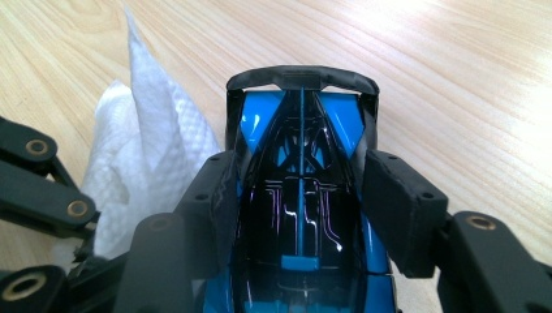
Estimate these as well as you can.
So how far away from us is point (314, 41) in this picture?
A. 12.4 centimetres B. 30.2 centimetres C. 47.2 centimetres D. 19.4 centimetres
D.
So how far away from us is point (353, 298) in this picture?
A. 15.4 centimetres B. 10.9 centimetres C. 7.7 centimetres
C.
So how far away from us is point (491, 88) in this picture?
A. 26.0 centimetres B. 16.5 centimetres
B.
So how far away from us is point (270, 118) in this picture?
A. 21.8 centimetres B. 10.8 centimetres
B.
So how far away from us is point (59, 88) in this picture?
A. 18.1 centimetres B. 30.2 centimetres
A.
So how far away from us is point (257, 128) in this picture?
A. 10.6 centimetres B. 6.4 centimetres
A.
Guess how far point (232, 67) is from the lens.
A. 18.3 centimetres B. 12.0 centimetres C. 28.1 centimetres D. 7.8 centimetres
A.
